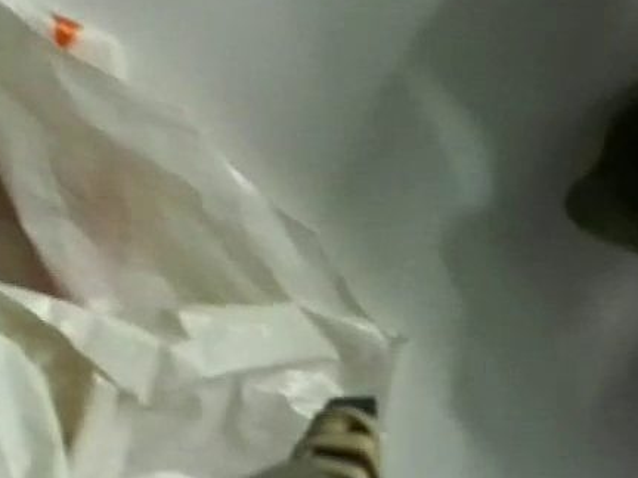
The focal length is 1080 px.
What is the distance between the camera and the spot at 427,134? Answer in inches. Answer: 13.3 in.
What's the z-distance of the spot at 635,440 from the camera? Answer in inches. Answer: 15.1 in.
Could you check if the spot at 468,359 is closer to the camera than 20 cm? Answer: No.
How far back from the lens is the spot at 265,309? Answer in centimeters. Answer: 33.9 cm.
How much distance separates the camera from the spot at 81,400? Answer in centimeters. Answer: 33.5 cm.
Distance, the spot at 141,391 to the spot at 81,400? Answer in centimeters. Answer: 1.7 cm.
